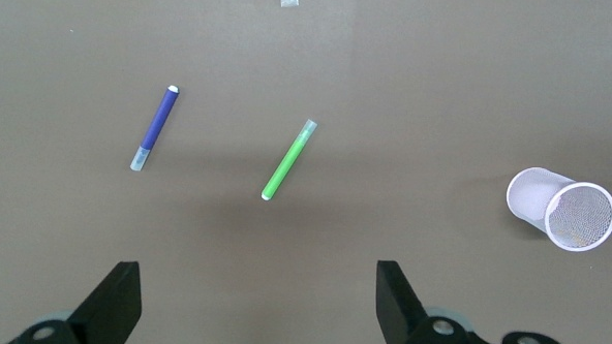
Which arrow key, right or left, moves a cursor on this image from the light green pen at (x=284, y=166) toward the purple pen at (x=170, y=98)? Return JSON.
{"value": "left"}
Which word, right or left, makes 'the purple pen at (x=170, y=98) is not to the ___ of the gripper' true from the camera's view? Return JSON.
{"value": "right"}
